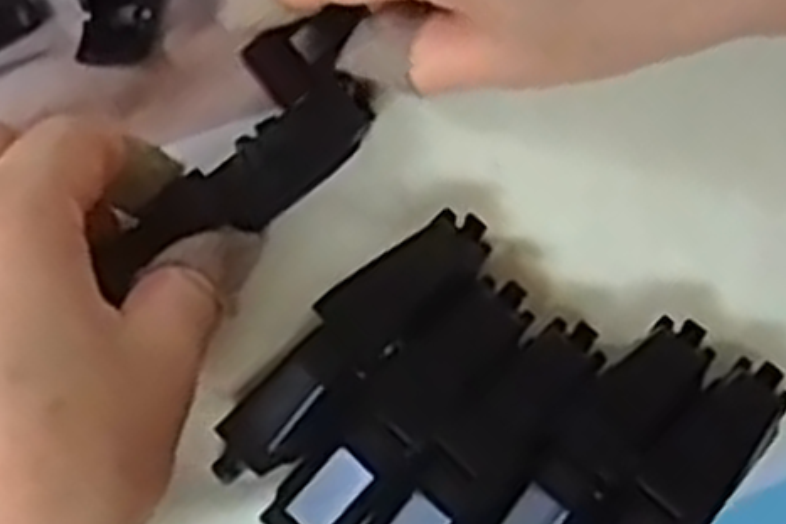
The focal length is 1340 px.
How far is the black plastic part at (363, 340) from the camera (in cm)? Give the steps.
Opposite edges: (472, 216), (217, 477)
Physical size ≈ 8.5 cm
Size in pixels = sqrt((472 - 217)^2 + (477 - 216)^2) = 365 px
Depth = focal length * physical size / size in pixels = 1340 * 8.5 / 365 = 31.2 cm
